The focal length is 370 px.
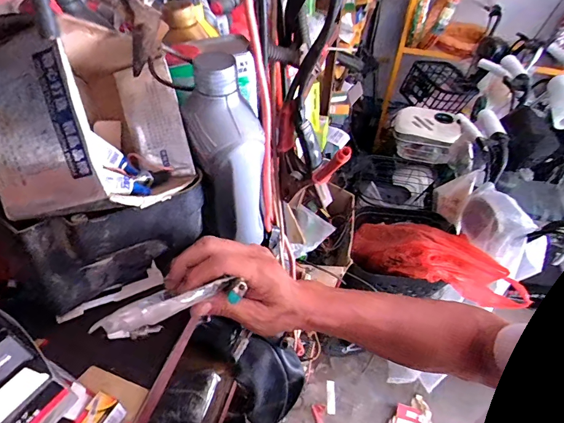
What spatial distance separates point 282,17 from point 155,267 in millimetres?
308

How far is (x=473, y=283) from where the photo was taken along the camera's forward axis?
99.5 centimetres

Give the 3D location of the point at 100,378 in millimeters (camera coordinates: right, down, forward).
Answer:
(-177, 163, 356)

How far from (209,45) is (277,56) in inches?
5.71

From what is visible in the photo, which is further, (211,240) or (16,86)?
(211,240)

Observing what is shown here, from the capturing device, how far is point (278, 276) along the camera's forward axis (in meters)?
0.344

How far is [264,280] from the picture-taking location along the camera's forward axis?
330 mm

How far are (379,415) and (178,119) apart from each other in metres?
1.484

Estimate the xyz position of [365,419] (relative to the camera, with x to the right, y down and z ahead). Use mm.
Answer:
(329, 820, 1443)

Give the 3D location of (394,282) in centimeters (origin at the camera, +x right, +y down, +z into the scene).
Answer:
(33.3, 21.0, 108.5)

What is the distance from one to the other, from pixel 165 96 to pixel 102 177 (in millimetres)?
111

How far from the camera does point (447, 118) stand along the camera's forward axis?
1.701m

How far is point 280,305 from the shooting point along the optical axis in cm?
34.8

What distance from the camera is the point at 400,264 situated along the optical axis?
1.044m

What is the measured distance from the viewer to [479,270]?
3.253 ft

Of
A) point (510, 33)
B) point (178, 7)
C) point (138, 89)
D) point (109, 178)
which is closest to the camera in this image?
point (109, 178)

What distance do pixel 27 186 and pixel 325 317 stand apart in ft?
0.976

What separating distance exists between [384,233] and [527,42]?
1.156 m

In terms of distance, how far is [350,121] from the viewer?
7.018 ft

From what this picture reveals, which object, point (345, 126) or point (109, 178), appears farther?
point (345, 126)

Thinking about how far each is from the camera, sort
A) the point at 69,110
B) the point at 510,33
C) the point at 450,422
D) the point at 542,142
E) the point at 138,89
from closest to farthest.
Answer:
1. the point at 69,110
2. the point at 138,89
3. the point at 542,142
4. the point at 450,422
5. the point at 510,33

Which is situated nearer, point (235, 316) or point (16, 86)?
point (16, 86)

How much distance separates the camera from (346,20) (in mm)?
1444
